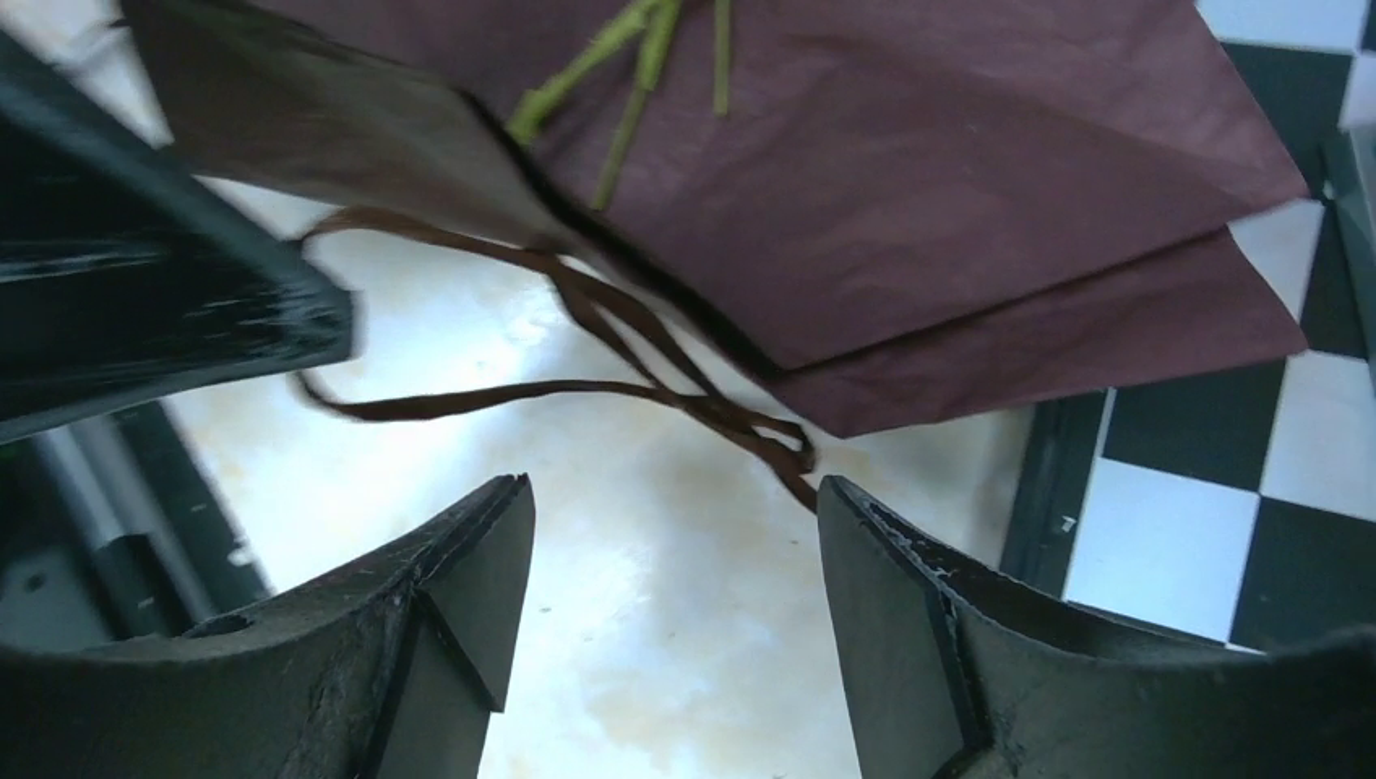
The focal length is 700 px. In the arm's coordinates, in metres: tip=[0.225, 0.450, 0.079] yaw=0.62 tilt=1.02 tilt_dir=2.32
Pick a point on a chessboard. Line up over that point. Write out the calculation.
Chessboard: pixel (1191, 528)
Going straight down, the gripper lands at: (713, 492)
Error right in the image ≈ 0.117 m
Error up in the image ≈ -0.008 m
Image right, in the arm's axes = (cos(yaw), sin(yaw)) = (cos(0.62), sin(0.62)) = (0.814, 0.581)
Image up, in the arm's axes = (-sin(yaw), cos(yaw)) = (-0.581, 0.814)
Move = error right · image right + error up · image up = 0.117 · (0.814, 0.581) + (-0.008) · (-0.581, 0.814) = (0.100, 0.061) m
Target = tip + move = (0.225, 0.450) + (0.100, 0.061) = (0.325, 0.511) m
Distance to move = √(0.100² + 0.061²) = 0.117 m
Lined up before the move (within 0.02 m)? 0.117 ≥ 0.02, so no
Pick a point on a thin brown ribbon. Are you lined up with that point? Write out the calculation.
Thin brown ribbon: pixel (589, 299)
Going straight down, the gripper lands at: (713, 492)
Error right in the image ≈ -0.039 m
Error up in the image ≈ 0.060 m
Image right, in the arm's axes = (cos(yaw), sin(yaw)) = (cos(0.62), sin(0.62)) = (0.814, 0.581)
Image up, in the arm's axes = (-sin(yaw), cos(yaw)) = (-0.581, 0.814)
Move = error right · image right + error up · image up = -0.039 · (0.814, 0.581) + 0.060 · (-0.581, 0.814) = (-0.067, 0.026) m
Target = tip + move = (0.225, 0.450) + (-0.067, 0.026) = (0.158, 0.476) m
Distance to move = √((-0.067)² + 0.026²) = 0.072 m
Lined up (within 0.02 m)? 0.072 ≥ 0.02, so no
